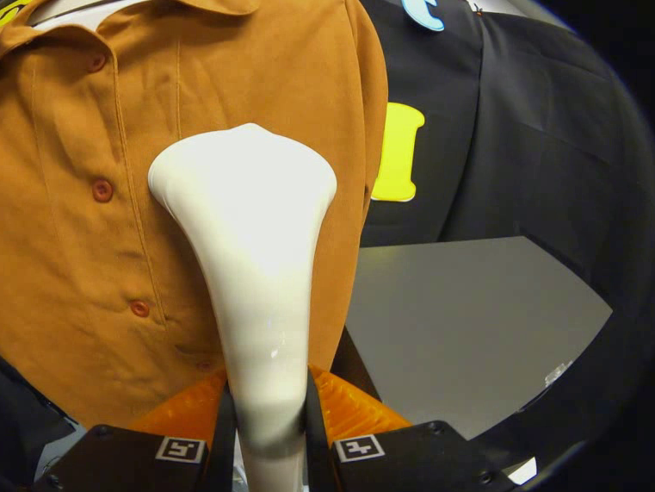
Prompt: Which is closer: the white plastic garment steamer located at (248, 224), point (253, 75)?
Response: The white plastic garment steamer located at (248, 224) is nearer the lens.

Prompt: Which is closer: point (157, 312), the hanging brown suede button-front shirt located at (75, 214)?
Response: The hanging brown suede button-front shirt located at (75, 214) is nearer the lens.

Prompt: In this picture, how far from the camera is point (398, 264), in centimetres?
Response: It's about 37.1 cm away.

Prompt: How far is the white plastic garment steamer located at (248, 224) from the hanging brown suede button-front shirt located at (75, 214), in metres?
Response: About 0.119 m.

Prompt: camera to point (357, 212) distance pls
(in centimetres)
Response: Estimated at 19.3 cm.

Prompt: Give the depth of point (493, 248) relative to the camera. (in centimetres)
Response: It's about 45.9 cm away.

